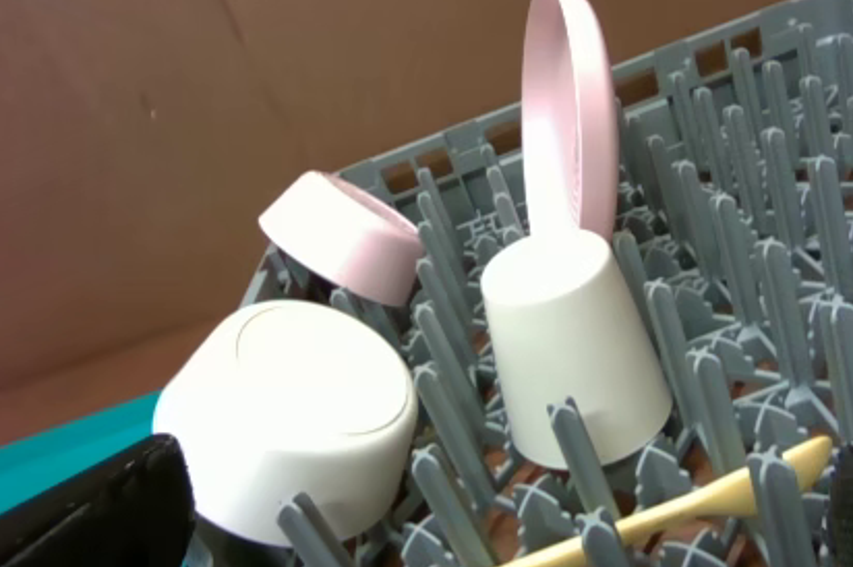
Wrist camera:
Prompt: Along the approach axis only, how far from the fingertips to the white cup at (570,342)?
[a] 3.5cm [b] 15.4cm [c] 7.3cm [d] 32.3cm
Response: [b] 15.4cm

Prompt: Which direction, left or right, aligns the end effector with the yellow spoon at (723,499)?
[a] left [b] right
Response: [b] right

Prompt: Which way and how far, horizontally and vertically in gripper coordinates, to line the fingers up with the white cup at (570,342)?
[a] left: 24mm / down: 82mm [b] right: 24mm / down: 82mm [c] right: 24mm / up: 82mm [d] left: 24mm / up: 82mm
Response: [b] right: 24mm / down: 82mm

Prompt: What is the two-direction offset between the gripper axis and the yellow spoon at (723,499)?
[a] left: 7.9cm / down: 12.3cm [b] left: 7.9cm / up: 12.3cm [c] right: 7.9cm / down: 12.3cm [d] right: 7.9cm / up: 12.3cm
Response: [c] right: 7.9cm / down: 12.3cm

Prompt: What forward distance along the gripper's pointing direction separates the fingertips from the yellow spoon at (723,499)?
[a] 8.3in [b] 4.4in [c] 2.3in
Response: [b] 4.4in

